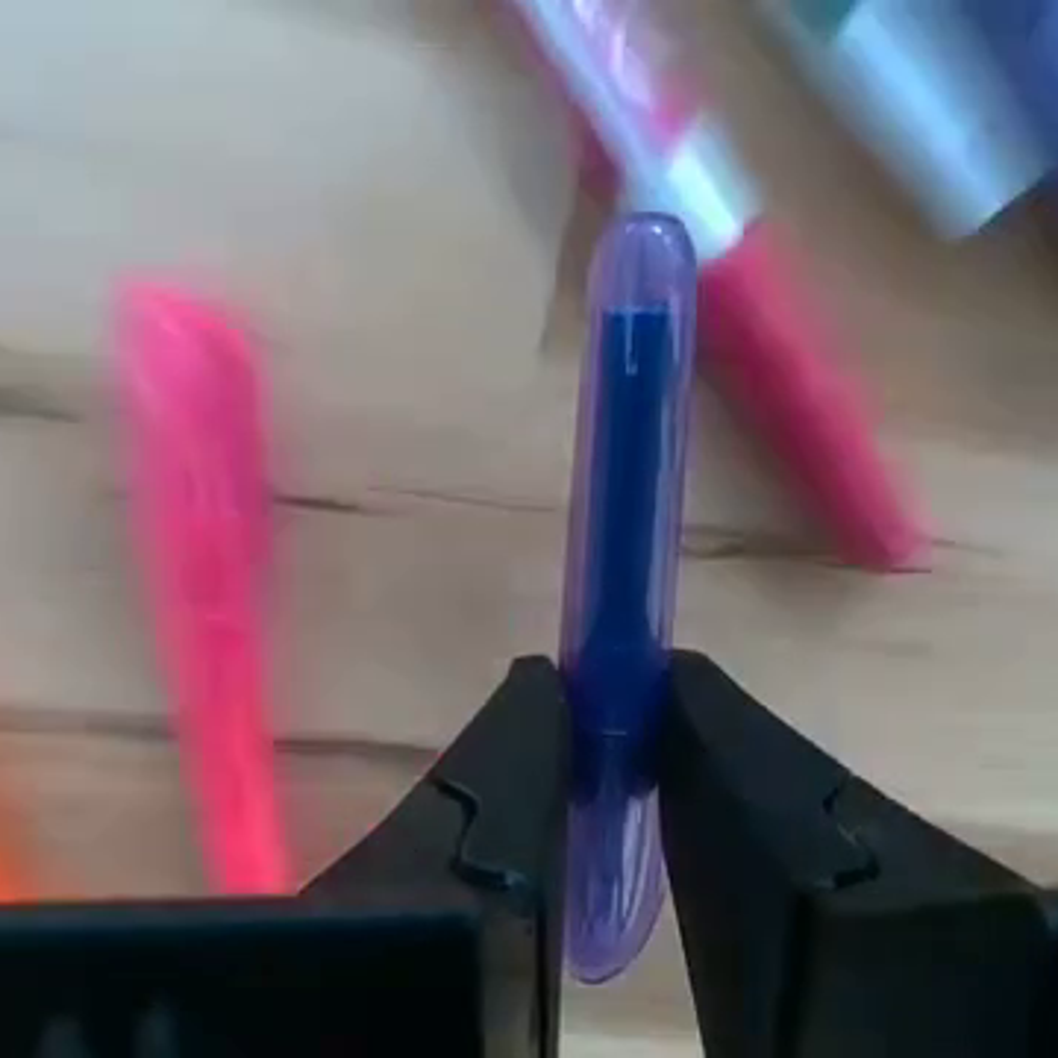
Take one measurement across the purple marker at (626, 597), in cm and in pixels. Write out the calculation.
Physical size ≈ 1.1 cm
Edge pixels: (564, 594), (673, 600)
Size in pixels = √((673 - 564)² + (600 - 594)²) = 109 px
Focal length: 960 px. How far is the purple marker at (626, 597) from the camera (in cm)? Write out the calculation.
Distance = focal length · physical size / size in pixels = 960 · 1.1 / 109 = 9.7 cm
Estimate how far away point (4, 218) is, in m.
0.117
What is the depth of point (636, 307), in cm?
9.5
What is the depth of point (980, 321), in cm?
13.1
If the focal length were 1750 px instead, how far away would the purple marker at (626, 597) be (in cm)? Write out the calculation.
Distance = focal length · physical size / size in pixels = 1750 · 1.1 / 109 = 17.7 cm
